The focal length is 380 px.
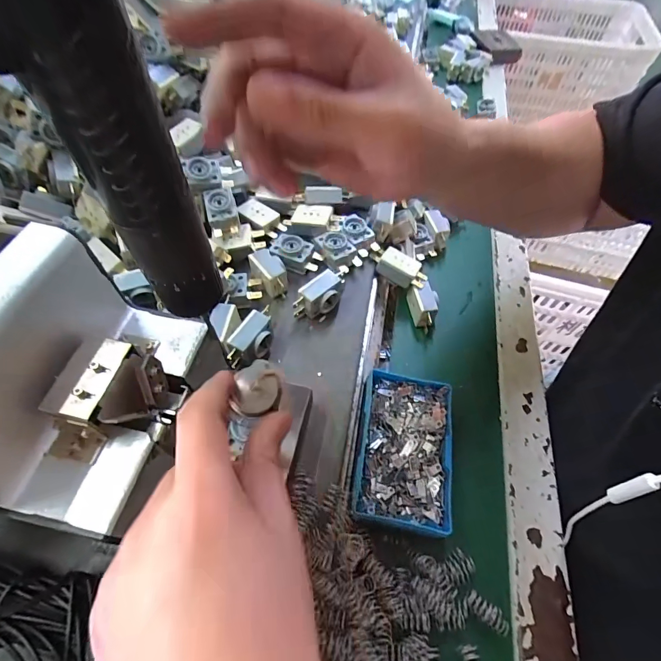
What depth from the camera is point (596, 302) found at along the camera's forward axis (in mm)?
601

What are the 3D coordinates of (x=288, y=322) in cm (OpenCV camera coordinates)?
(-3.7, -0.7, 34.3)

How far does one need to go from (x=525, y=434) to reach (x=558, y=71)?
1.362 m

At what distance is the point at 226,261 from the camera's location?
339mm

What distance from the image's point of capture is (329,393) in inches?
12.13

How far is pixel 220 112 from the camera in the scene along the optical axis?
0.150 metres

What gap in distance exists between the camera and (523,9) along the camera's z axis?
4.427 feet

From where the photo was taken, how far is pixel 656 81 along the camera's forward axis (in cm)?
27.1

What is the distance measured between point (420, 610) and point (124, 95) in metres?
0.308

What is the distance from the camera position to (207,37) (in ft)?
1.412

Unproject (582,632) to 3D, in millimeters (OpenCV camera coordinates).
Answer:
(165, 198, 251)

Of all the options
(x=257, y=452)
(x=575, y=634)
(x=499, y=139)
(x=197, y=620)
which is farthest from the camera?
(x=575, y=634)

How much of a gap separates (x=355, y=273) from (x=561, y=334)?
516mm

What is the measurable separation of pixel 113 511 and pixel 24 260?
13.4 centimetres

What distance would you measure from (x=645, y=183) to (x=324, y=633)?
0.382m

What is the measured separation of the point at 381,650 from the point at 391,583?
35 mm

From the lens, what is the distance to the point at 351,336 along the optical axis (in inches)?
13.26

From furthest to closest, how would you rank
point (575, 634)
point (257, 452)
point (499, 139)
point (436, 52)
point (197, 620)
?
1. point (436, 52)
2. point (575, 634)
3. point (499, 139)
4. point (257, 452)
5. point (197, 620)

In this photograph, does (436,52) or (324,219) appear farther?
(436,52)

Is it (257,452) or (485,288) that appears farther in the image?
(485,288)

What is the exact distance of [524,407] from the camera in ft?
1.103

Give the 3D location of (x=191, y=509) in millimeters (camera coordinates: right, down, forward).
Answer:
(-48, 62, 133)

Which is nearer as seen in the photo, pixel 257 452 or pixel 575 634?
pixel 257 452
